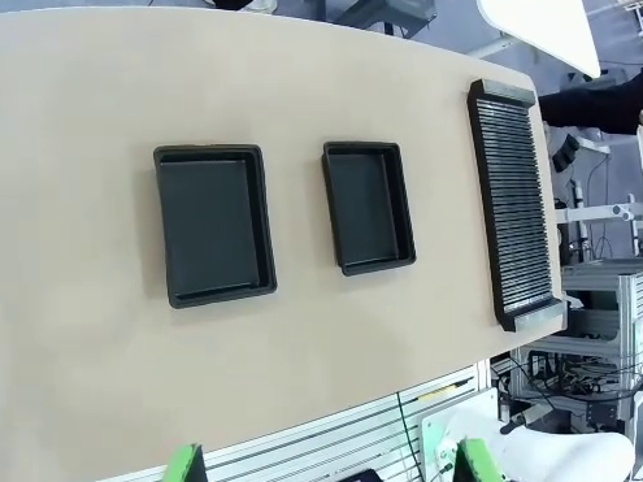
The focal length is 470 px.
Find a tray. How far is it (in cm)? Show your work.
Location: (213, 192)
Endpoints: (206, 146), (223, 301)
Apparent span = sqrt((223 - 206)^2 + (301 - 146)^2) = 156 px
True span ≈ 19.1 cm
Distance = focal length * true span / apparent span = 470 * 19.1 / 156 = 57.5 cm
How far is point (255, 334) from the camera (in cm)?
60.8
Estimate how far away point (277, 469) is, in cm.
78.7
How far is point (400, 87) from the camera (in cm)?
71.9
